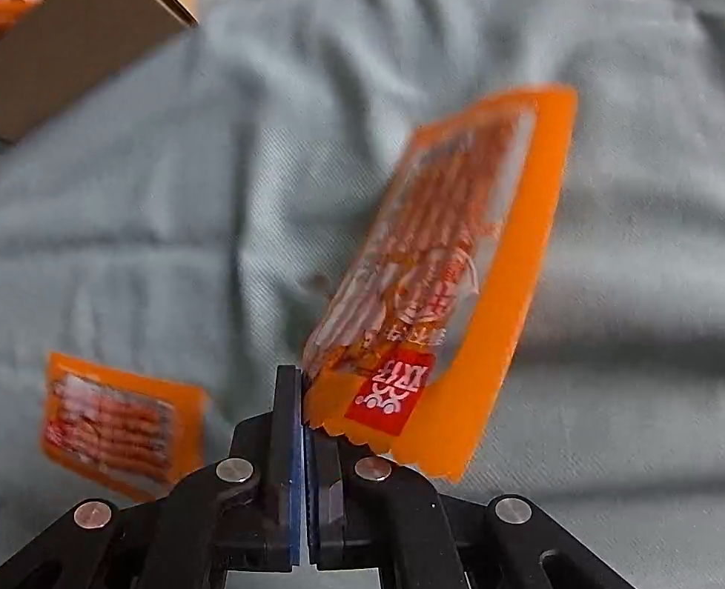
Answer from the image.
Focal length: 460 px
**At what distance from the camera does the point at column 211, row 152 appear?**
approximately 12.7 cm

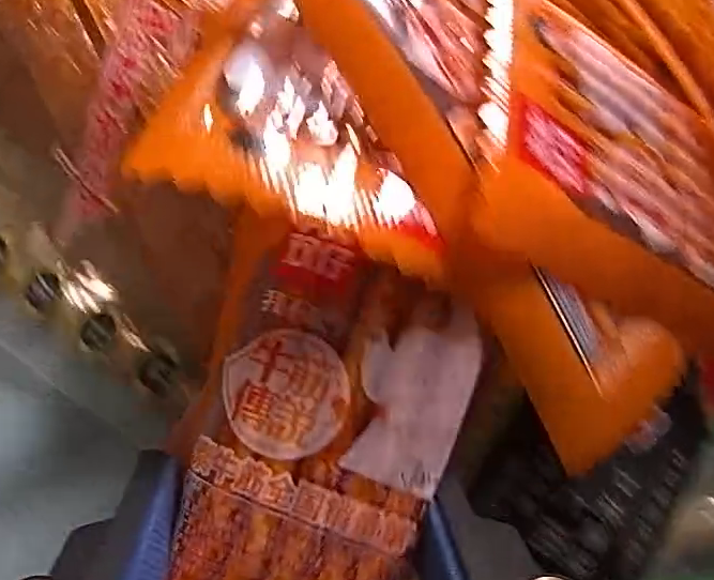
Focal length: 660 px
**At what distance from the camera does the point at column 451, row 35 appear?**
approximately 10.5 cm

